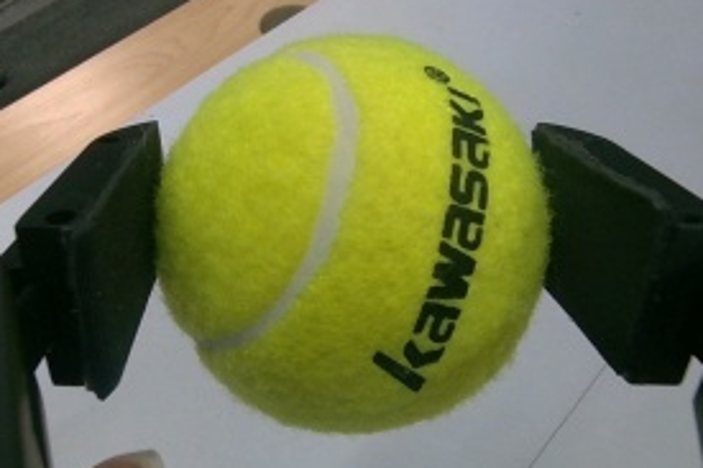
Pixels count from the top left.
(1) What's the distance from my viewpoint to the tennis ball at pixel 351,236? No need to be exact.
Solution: Close to 8 cm.
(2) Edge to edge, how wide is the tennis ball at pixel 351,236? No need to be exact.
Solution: Looks like 7 cm.
